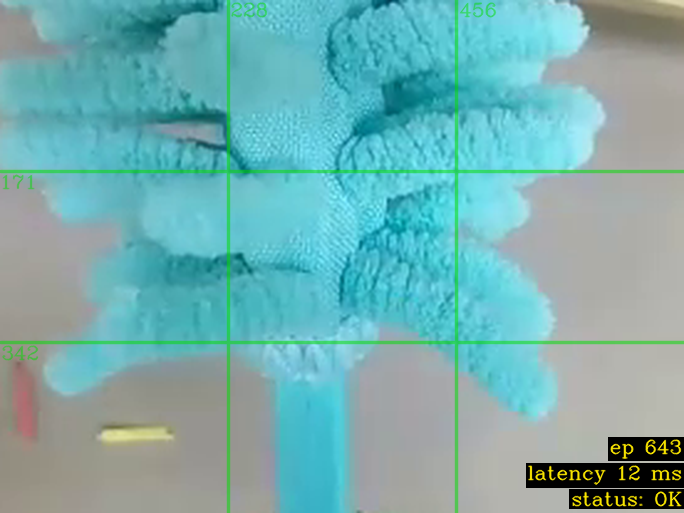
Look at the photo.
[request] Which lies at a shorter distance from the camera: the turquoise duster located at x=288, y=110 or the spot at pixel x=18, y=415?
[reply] Comparing the turquoise duster located at x=288, y=110 and the spot at pixel x=18, y=415, the smaller distance from the camera belongs to the turquoise duster located at x=288, y=110.
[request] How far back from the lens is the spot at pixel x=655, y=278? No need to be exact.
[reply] Seen from the camera, the spot at pixel x=655, y=278 lies at a depth of 41 cm.
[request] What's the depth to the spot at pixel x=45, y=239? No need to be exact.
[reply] Along the camera's viewing axis, the spot at pixel x=45, y=239 is 32 cm out.
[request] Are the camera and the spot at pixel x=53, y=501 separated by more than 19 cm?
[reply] Yes
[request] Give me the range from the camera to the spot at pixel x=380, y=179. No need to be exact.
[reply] The spot at pixel x=380, y=179 lies at roughly 10 cm from the camera.
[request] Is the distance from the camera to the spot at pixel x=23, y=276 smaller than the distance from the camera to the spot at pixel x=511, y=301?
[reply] No
